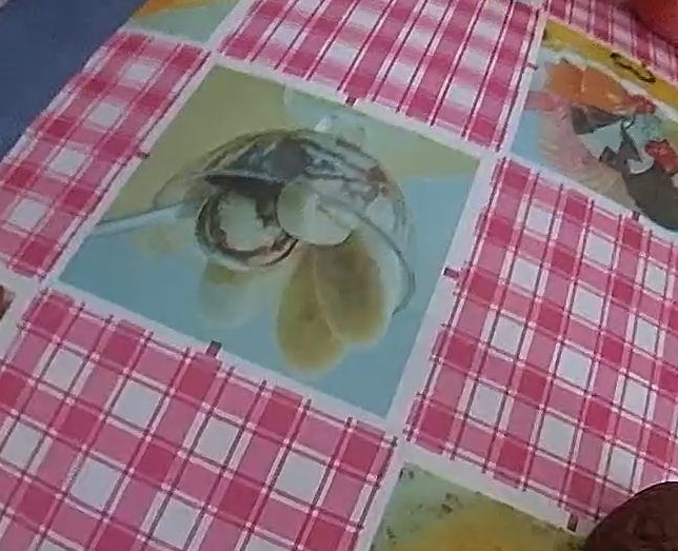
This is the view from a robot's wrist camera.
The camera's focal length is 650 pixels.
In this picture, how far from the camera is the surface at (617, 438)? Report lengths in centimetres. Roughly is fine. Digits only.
20

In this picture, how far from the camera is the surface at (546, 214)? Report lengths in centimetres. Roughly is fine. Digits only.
24

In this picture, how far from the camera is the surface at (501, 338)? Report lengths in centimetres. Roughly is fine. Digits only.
21

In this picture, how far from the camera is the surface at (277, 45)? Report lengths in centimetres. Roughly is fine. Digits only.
26

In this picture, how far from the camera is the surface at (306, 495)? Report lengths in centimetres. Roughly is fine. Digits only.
17

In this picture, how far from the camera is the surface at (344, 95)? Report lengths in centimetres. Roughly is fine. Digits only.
25

